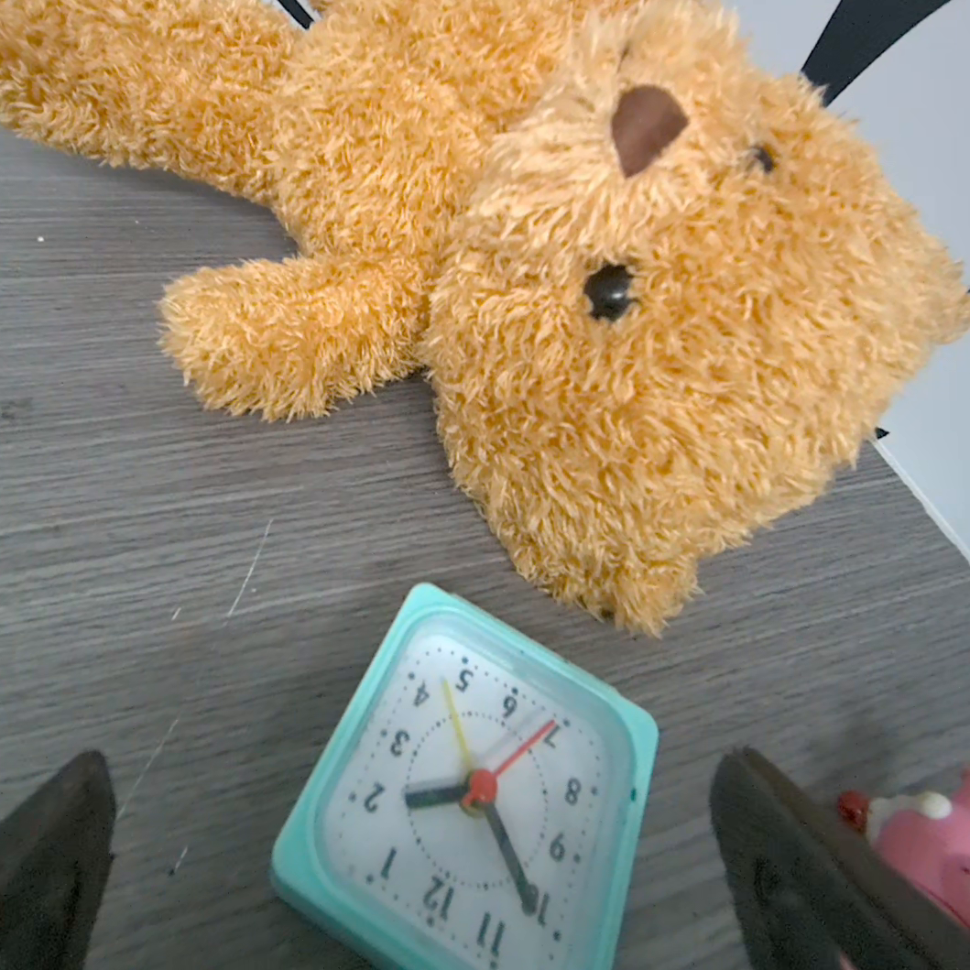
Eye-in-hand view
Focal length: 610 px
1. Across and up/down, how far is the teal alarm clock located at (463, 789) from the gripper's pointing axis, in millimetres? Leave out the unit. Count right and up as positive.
(6, -21)
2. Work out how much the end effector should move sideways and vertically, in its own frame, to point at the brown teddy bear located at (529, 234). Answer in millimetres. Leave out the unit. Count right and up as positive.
(22, 62)
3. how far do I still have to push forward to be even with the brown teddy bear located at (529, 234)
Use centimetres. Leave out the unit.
8.0
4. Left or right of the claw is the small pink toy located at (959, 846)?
right
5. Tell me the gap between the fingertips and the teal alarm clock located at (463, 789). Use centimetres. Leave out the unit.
2.6
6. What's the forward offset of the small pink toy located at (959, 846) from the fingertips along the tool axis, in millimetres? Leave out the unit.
17
